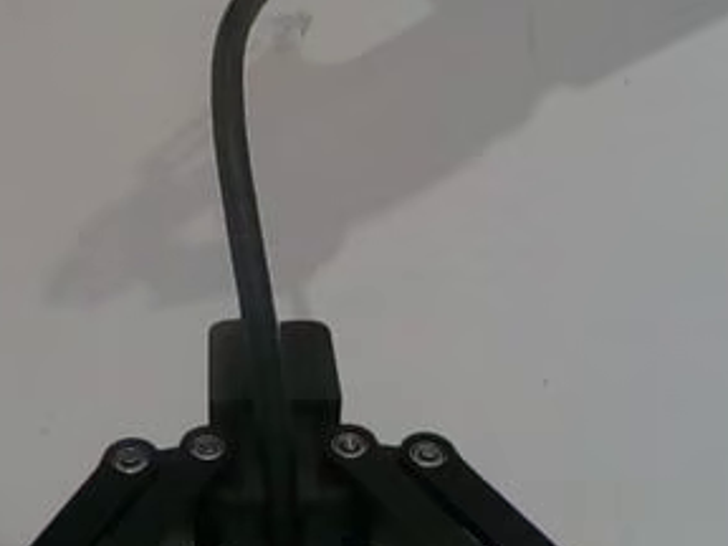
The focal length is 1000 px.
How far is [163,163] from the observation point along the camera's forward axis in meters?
0.376

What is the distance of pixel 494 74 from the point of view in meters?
0.337

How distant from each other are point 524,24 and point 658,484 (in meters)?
0.161

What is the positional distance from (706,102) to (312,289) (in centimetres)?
13.1

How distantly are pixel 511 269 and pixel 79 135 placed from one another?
0.198 m

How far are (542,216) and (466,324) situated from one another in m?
0.041

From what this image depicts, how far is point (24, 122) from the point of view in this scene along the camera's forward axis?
419 millimetres

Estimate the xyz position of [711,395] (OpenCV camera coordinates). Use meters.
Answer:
(0.088, 0.031, 0.266)

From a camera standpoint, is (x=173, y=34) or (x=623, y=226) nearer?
(x=623, y=226)

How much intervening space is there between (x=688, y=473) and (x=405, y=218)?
0.378 ft

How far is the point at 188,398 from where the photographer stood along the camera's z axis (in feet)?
1.054

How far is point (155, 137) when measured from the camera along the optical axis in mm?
385

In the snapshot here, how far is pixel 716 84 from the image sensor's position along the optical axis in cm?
30.7

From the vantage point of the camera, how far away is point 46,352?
13.93 inches

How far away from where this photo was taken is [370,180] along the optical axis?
0.334 meters

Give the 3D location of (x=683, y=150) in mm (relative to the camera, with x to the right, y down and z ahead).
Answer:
(92, -36, 301)

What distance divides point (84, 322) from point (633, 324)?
188 mm

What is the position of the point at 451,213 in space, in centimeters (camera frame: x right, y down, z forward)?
(2.7, -1.9, 31.8)

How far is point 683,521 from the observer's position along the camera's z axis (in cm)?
25.3
